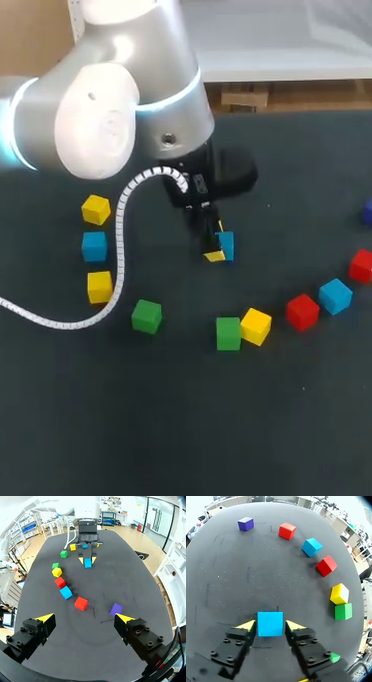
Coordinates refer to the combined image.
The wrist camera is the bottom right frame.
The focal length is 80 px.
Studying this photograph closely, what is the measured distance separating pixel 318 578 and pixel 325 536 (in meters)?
0.207

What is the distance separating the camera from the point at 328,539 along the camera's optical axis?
217mm

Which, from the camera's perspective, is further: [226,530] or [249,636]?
[226,530]

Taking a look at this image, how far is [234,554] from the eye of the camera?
0.139 meters

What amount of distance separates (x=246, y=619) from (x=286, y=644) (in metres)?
0.076

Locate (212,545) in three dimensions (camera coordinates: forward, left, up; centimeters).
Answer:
(14.1, 17.2, 12.2)

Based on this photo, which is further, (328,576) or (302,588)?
(328,576)

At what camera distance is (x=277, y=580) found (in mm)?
137

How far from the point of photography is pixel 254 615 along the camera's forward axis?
115mm

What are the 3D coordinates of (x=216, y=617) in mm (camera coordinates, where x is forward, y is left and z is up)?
(102, 104, -49)

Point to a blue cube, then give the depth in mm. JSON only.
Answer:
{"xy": [270, 623], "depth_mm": 89}

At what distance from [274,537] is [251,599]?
14.9 cm

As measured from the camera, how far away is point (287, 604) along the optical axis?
0.129 metres

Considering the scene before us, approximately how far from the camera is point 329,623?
0.430 feet

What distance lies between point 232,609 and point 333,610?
191mm

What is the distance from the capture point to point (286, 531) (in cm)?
15.0

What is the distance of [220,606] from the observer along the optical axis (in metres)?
0.109

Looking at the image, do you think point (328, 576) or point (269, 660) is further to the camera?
point (328, 576)
